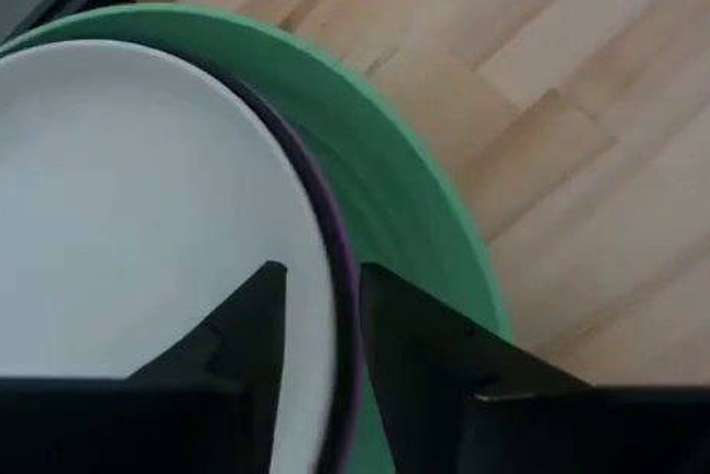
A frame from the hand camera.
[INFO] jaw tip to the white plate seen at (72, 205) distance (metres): 0.120
